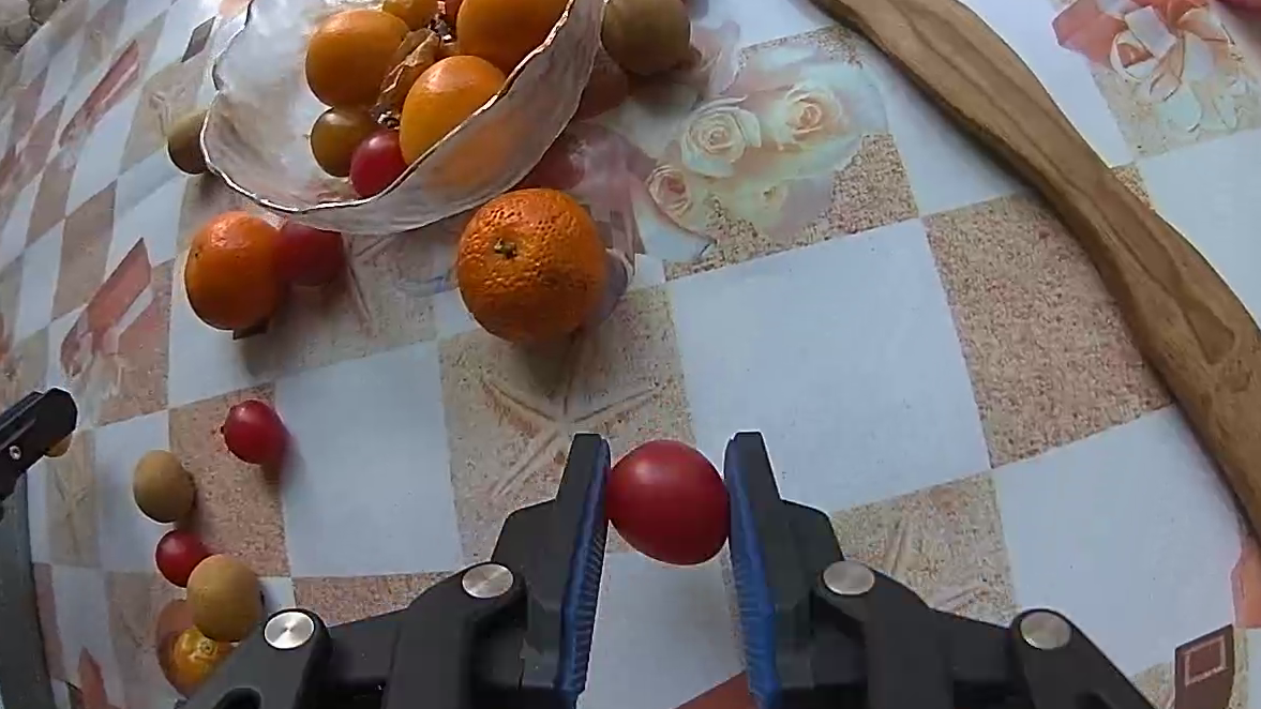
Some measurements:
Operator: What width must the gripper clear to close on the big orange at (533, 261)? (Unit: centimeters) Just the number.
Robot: 3.5
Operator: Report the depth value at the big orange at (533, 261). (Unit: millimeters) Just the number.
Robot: 143
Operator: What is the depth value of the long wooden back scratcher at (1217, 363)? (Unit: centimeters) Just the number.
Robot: 11.4
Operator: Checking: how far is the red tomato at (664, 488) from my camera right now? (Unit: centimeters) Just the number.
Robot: 10.5
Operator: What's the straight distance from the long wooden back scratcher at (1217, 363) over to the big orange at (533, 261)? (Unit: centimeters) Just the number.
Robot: 16.4
